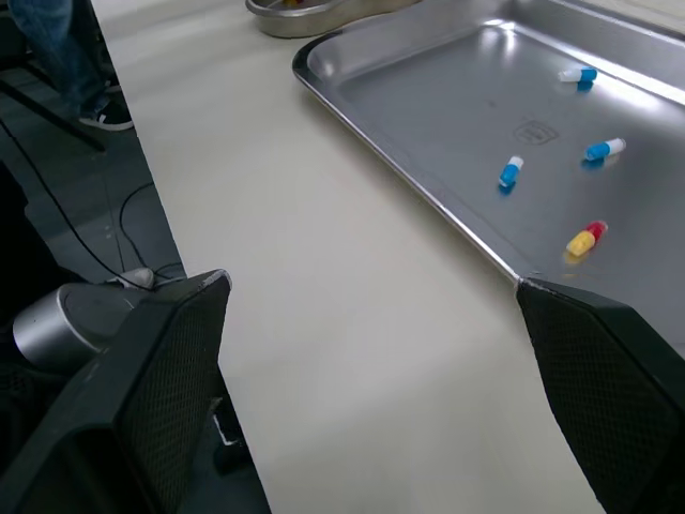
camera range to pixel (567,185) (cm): 21
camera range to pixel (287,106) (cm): 30
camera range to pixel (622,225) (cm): 19
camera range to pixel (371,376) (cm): 17
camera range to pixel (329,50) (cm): 30
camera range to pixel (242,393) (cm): 17
